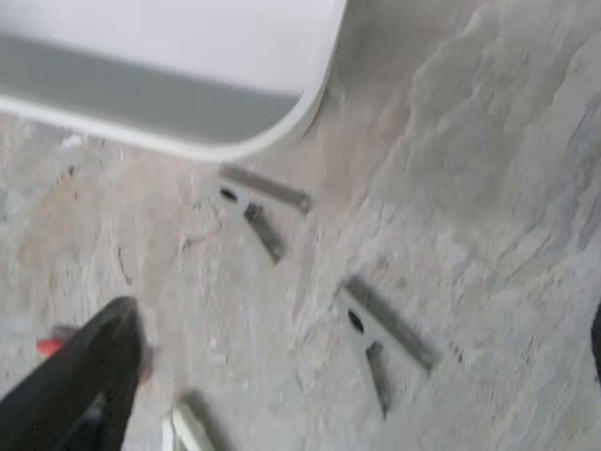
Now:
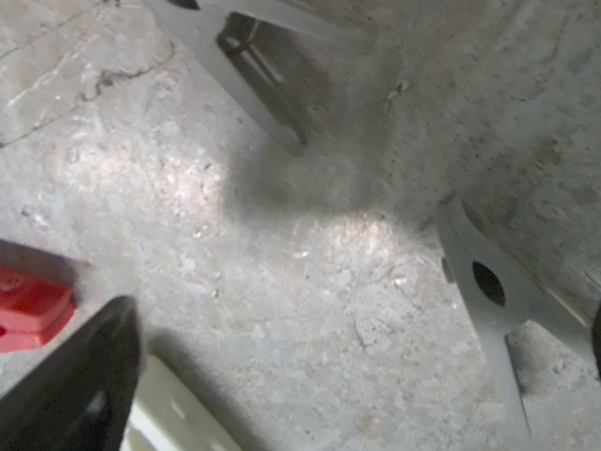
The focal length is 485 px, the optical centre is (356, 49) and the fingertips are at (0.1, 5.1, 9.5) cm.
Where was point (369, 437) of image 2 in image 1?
out of view
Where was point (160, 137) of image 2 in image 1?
[209, 270]
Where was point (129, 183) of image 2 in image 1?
[189, 297]
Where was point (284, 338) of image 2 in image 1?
[259, 386]
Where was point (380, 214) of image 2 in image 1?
[310, 303]
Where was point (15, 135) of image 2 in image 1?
[139, 275]
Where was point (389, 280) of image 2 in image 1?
[314, 341]
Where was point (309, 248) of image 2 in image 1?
[275, 326]
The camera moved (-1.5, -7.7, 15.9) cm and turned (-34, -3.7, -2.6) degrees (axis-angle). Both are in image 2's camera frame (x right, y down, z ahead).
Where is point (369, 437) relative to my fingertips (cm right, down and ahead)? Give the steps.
Same point in image 1: out of view, so can't triangulate
Depth ≈ 12.9 cm
Right of the camera ≈ 0.3 cm
Down from the camera ≈ 9.6 cm
From the fingertips = (right, down, depth) - fingertips = (0.3, 9.6, 12.9) - (0.1, 5.1, 9.5) = (0.2, 4.5, 3.4) cm
Is that point where the fingertips would close? no
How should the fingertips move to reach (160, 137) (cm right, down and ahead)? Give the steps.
Same point in image 1: (209, 270)
Lens distortion: small, but non-square pixels can throw off triangulation
Depth ≈ 11.7 cm
Right of the camera = (x - centre x) * depth / focal length = (160 - 356) * 11.7 / 485 = -4.7 cm
Down from the camera = (y - centre y) * depth / focal length = (137 - 49) * 11.7 / 485 = 2.1 cm
From the fingertips = (right, down, depth) - fingertips = (-4.7, 2.1, 11.7) - (0.1, 5.1, 9.5) = (-4.8, -3.0, 2.2) cm
Is that point where the fingertips would close? no
